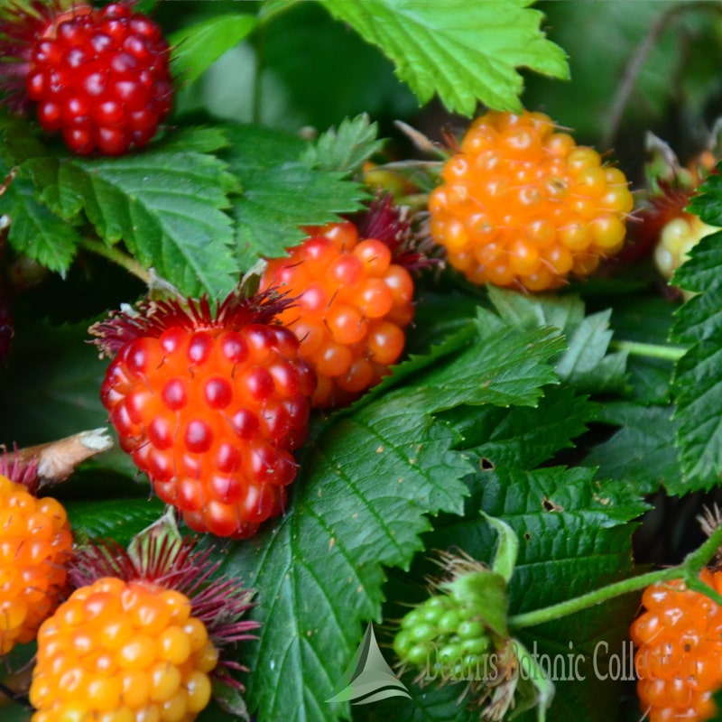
The width across the yellow-orange fruit cluster near 528,205 works out to two centimetres.
The width across the raspberry-like fruit near 209,407 works out to two centimetres.
The estimated width of the orange berry near 347,301 is two centimetres.
The scene depth at the orange berry near 347,301 is fourteen centimetres.
